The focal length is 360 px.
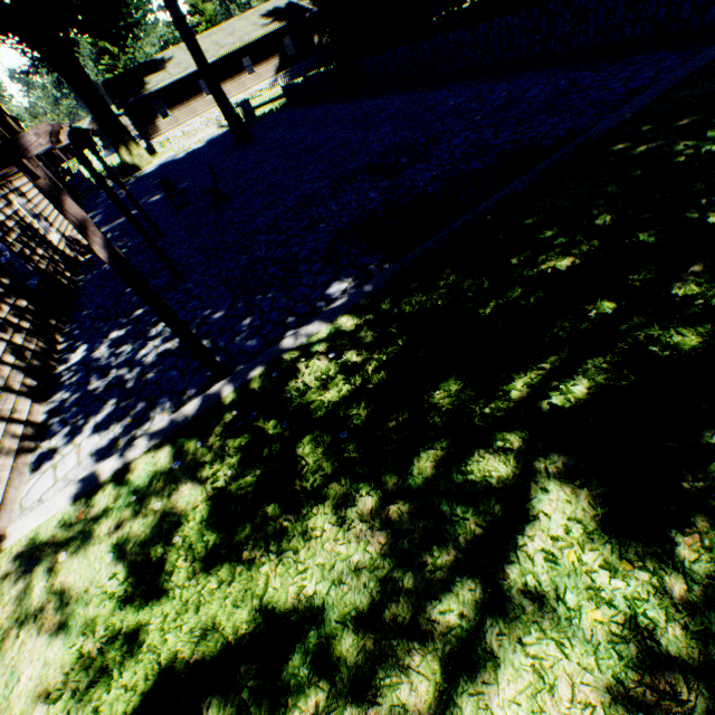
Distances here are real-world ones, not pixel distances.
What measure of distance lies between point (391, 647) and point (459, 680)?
1.42 feet

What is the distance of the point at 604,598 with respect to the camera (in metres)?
2.12

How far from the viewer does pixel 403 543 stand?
2791 mm

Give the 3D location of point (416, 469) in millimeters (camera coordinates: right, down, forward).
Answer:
(521, 997, 3174)

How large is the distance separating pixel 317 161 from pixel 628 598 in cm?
1280

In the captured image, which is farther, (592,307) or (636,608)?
(592,307)

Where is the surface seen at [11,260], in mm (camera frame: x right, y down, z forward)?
(-8969, -2507, 9273)

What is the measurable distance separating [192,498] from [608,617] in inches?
145

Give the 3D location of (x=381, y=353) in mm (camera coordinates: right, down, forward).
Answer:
(288, -47, 4289)

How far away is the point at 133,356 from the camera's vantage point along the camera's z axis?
6.66 metres

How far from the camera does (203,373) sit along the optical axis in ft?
17.8

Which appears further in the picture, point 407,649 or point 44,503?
point 44,503

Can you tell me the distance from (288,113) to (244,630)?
86.7 ft

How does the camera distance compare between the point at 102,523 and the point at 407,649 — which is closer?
the point at 407,649

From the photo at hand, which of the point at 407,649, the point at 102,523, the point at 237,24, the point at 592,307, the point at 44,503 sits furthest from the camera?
the point at 237,24

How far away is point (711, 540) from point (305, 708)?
2742mm

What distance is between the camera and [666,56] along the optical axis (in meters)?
7.59

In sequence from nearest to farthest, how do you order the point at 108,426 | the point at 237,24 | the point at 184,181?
the point at 108,426
the point at 184,181
the point at 237,24

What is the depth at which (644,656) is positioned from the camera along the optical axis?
1.96 metres

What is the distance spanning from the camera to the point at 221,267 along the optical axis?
8227 mm

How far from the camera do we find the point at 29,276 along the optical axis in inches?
378

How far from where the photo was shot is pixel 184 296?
25.6ft

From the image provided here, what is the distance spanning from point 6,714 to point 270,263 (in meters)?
6.73
